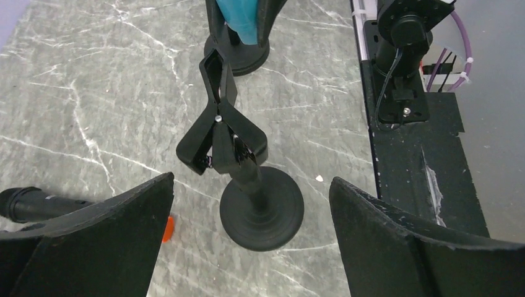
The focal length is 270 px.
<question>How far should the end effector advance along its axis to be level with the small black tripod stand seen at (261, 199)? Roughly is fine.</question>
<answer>3 in.</answer>
